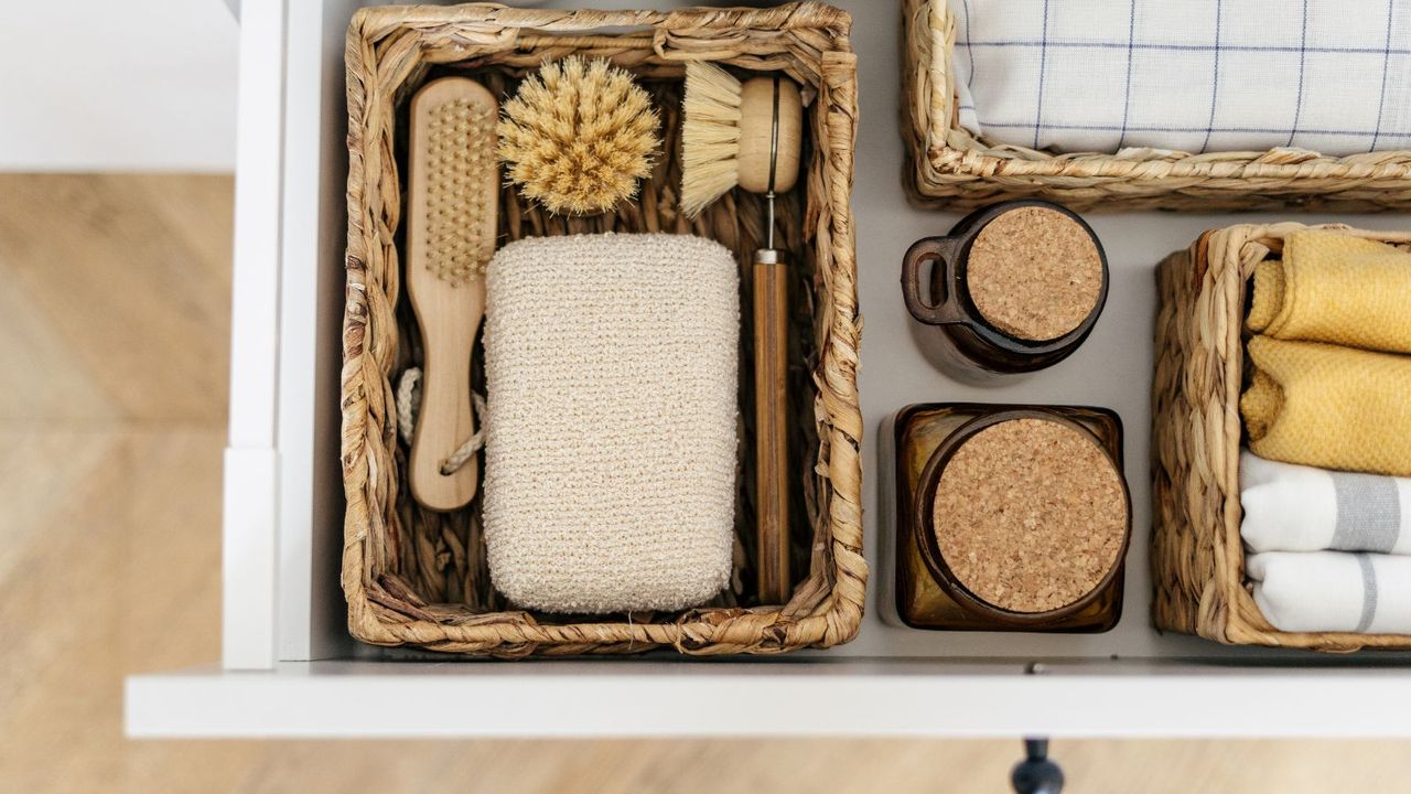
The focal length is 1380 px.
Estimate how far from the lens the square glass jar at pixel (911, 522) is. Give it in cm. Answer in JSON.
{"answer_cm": 55.6}
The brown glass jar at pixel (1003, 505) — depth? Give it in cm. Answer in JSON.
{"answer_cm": 52.6}
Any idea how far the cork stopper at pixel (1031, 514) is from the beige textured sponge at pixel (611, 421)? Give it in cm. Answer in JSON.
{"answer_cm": 17.0}
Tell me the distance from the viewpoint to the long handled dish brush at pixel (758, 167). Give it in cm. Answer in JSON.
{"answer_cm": 59.6}
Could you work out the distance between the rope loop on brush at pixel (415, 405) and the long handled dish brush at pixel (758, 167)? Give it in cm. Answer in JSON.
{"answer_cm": 18.1}
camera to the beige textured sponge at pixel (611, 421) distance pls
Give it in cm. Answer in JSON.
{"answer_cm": 56.5}
